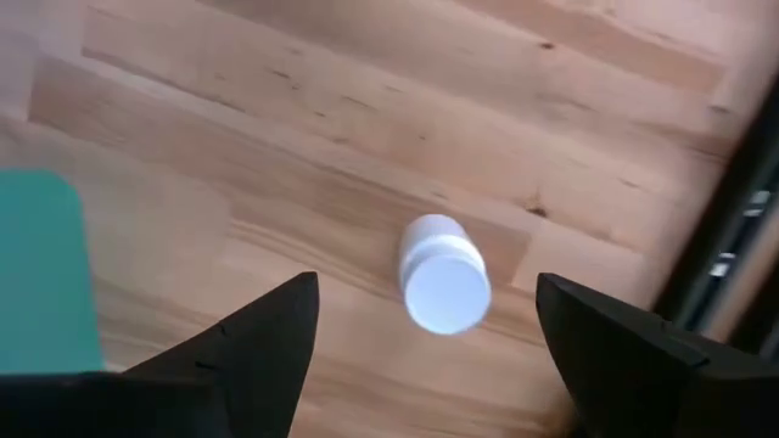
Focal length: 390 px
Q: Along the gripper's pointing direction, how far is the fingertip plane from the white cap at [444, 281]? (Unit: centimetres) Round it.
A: 4 centimetres
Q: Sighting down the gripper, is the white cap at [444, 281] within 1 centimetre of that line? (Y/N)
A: N
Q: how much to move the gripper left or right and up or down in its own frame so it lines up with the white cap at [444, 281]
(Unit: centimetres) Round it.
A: 1 centimetre to the right, then 2 centimetres down
